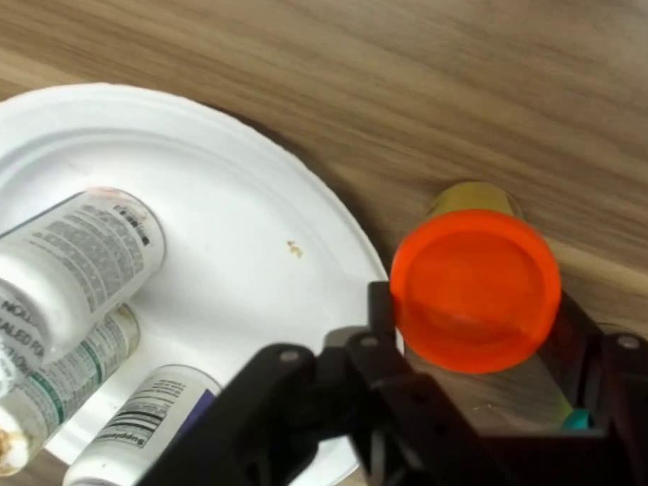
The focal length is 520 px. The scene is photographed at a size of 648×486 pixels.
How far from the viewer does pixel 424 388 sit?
9.7 cm

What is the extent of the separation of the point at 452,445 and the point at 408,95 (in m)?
0.137

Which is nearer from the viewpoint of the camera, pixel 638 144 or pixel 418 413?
pixel 418 413

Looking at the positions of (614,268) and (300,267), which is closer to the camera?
(614,268)

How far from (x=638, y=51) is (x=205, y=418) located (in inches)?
6.72

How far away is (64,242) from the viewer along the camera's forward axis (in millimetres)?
191

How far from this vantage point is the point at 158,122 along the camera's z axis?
7.50 inches

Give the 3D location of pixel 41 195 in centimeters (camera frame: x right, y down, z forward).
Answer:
(-12.0, -2.0, 23.5)

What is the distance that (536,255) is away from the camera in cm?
14.2

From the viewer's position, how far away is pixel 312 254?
218 millimetres

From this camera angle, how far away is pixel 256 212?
0.219 metres

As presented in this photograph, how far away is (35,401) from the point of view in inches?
8.00

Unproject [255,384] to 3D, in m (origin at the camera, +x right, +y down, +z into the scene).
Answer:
(-0.014, 0.029, 0.107)

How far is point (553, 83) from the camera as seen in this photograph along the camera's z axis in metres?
0.174

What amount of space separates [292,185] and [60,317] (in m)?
0.089

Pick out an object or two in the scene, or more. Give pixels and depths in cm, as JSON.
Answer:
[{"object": "orange-lidded yellow tub", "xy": [475, 285], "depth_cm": 15.4}, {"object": "white plate", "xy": [255, 268], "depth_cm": 23.2}]

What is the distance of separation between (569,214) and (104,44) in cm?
18.9

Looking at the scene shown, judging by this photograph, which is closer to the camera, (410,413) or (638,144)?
(410,413)
